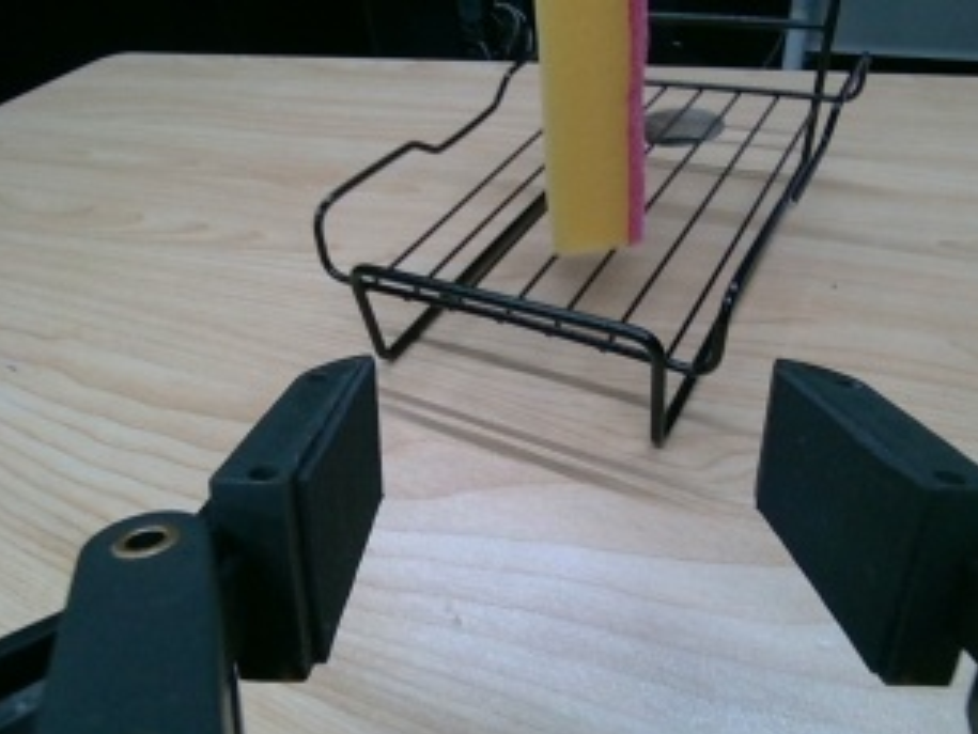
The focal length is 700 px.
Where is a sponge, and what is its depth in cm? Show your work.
Pixel: (604, 113)
Endpoints: (546, 126), (642, 126)
Span in the image = 642 - 546 = 96 px
Physical span ≈ 2.9 cm
Distance = focal length × physical span / span in the image = 700 × 2.9 / 96 = 21.1 cm
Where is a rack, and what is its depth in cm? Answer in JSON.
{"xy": [739, 136], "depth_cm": 36.0}
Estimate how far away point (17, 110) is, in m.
0.56
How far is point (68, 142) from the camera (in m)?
0.48
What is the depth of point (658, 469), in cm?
20.9
